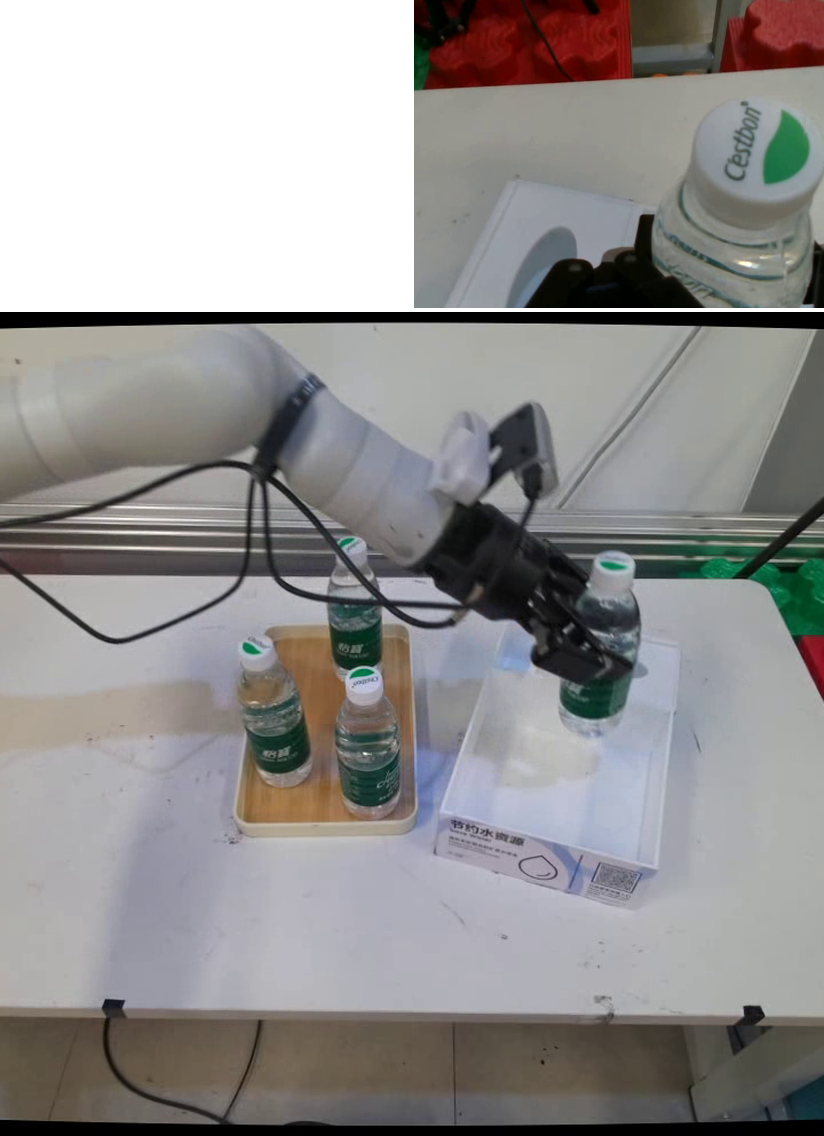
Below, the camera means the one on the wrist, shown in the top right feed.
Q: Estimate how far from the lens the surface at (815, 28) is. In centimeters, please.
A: about 63.8 centimeters
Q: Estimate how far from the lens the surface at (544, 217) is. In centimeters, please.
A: about 34.2 centimeters
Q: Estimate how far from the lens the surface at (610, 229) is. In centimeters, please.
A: about 33.2 centimeters
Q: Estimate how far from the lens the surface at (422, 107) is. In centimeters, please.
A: about 52.9 centimeters
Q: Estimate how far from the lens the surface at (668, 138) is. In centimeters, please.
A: about 48.2 centimeters
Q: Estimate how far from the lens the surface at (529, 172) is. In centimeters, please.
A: about 46.6 centimeters
